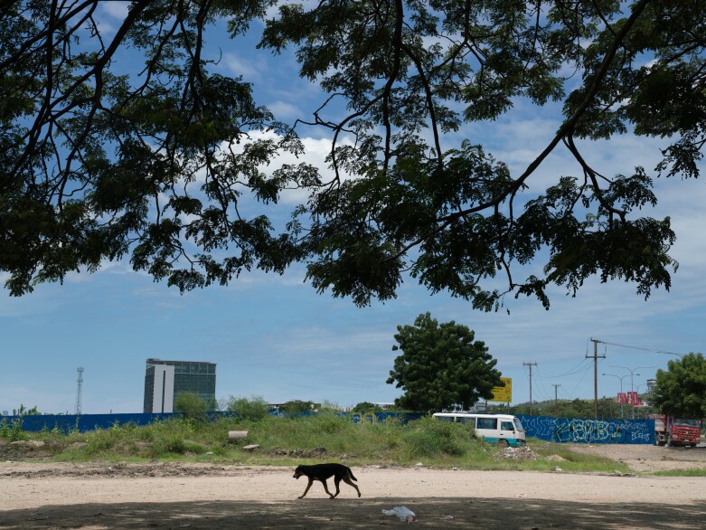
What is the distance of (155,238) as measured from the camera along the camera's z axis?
34.4 feet

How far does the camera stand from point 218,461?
22868 mm

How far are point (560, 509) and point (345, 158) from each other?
6096 millimetres

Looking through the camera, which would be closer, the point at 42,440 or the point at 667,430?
the point at 42,440

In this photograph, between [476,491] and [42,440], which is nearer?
[476,491]

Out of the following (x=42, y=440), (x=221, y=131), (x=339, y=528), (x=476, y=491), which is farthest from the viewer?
(x=42, y=440)

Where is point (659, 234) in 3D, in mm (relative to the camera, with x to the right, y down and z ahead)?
(3482, -344, 8204)

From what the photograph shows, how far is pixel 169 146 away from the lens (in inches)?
410

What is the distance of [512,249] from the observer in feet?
29.0

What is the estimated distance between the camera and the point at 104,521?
8.51 meters

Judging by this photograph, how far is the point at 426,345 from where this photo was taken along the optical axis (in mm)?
51240

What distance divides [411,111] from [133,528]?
760 centimetres

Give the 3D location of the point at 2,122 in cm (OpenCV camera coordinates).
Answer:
(-491, -199, 1013)

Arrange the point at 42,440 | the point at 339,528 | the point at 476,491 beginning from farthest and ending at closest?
1. the point at 42,440
2. the point at 476,491
3. the point at 339,528

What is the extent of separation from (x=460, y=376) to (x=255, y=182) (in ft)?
137

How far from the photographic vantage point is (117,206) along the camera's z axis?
10030mm

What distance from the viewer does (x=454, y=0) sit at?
11419 mm

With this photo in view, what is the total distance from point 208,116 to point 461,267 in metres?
4.10

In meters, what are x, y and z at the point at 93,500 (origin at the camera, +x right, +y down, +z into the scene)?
(-4.28, 3.89, 11.94)

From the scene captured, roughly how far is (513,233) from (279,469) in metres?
14.0

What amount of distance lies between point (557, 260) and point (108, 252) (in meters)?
6.24

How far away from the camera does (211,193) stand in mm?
10910

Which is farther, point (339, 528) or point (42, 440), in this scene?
point (42, 440)
